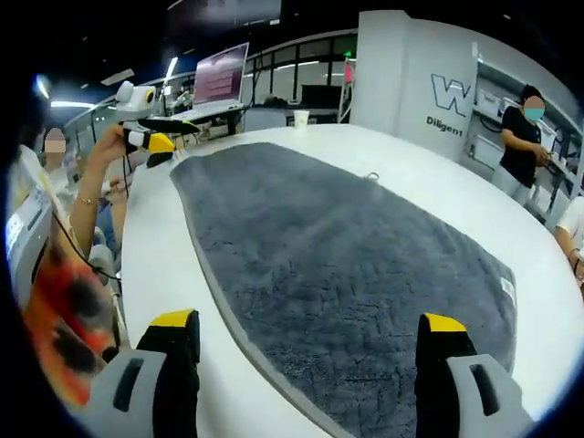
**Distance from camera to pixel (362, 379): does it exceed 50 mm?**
yes

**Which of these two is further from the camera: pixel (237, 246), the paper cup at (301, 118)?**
the paper cup at (301, 118)

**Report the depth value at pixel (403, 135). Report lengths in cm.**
219.3 cm

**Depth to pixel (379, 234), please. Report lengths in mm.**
238 mm

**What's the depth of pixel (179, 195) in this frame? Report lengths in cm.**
30.7 cm

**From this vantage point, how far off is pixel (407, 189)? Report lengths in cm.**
36.4 cm

